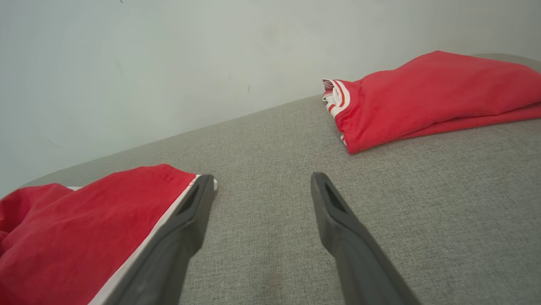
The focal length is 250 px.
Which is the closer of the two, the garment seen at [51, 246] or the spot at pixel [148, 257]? the spot at pixel [148, 257]
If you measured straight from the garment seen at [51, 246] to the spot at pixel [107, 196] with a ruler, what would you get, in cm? 5.6 centimeters
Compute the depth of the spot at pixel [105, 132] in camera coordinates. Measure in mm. 608 millimeters
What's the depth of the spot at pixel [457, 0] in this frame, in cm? 44.4 centimeters
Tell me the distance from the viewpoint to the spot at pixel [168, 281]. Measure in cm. 6.4 centimeters
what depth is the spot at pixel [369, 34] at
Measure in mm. 481 millimeters
